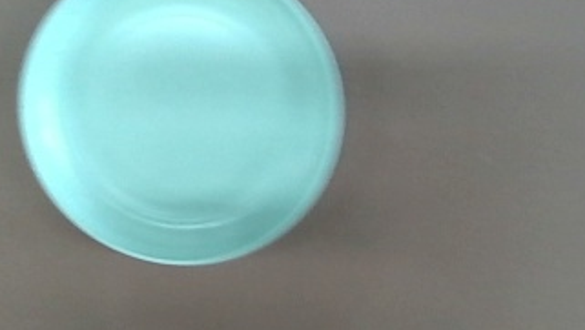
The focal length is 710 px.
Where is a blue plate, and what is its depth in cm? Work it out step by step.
Position in the image: (183, 90)
Edges: (19, 108), (343, 108)
Apparent size = 343 - 19 = 324 px
Real size ≈ 20.1 cm
Distance from the camera = focal length * real size / apparent size = 710 * 20.1 / 324 = 44.0 cm
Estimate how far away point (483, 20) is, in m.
0.44
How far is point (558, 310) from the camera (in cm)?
49.7
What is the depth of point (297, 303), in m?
0.50
